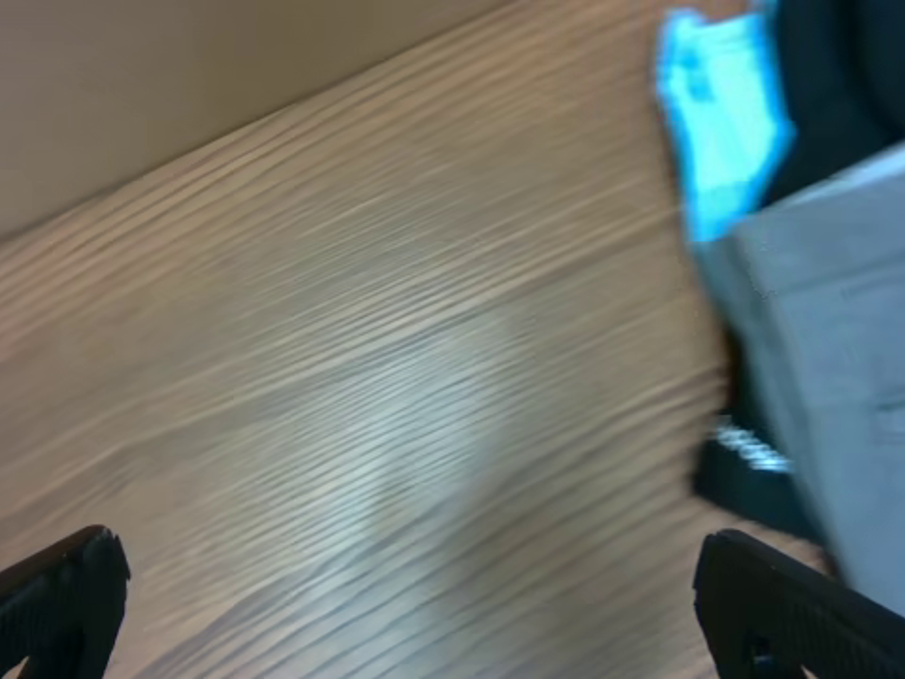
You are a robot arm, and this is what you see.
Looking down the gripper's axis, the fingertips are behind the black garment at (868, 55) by 28.7 cm.
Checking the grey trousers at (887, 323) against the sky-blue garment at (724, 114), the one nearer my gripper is the grey trousers.
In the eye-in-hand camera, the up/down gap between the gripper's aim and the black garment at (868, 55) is 7.4 cm up.
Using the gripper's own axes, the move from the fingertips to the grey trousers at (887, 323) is 21.4 cm right, 3.7 cm down and 18.1 cm forward.
